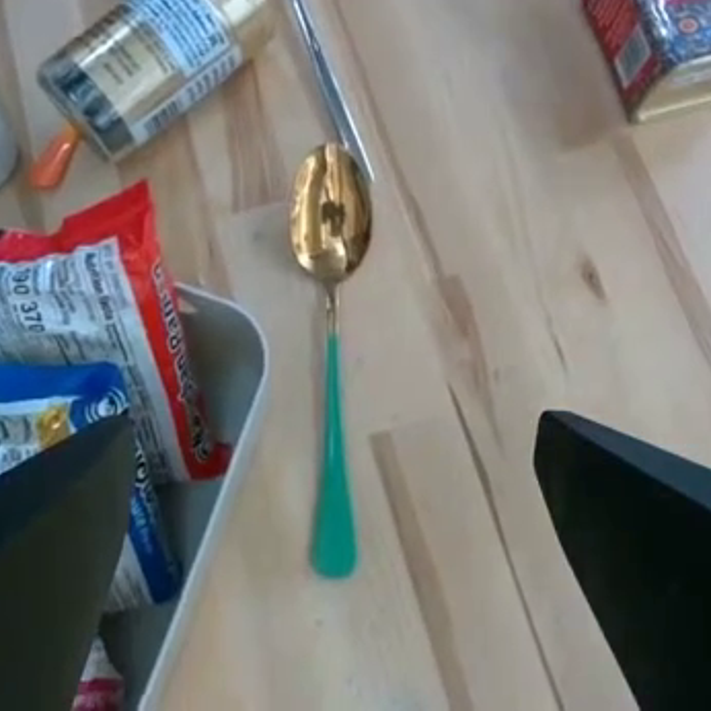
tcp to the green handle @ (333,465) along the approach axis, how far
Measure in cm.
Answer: 17.6
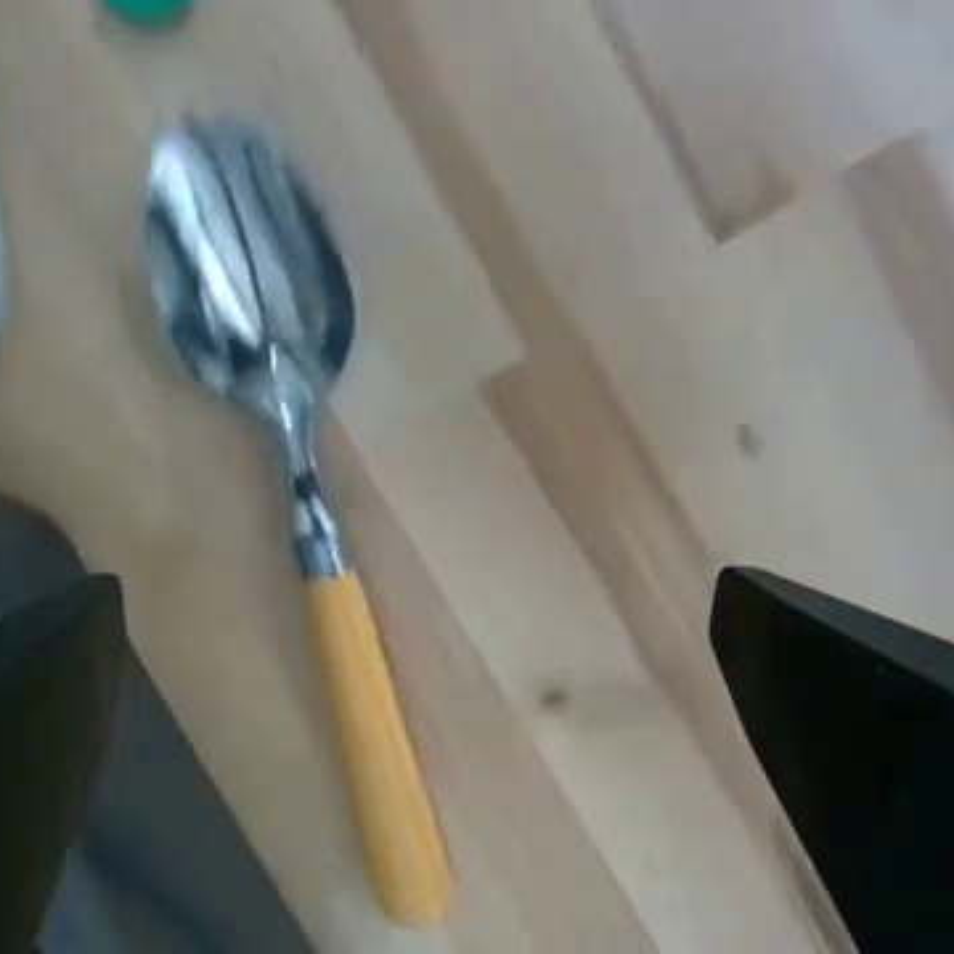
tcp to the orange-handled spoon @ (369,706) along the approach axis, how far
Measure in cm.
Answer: 7.2
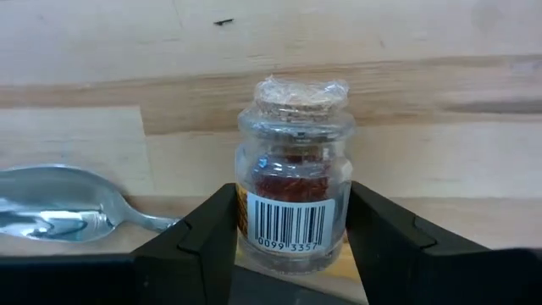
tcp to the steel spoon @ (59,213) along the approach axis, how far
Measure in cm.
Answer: 1.9
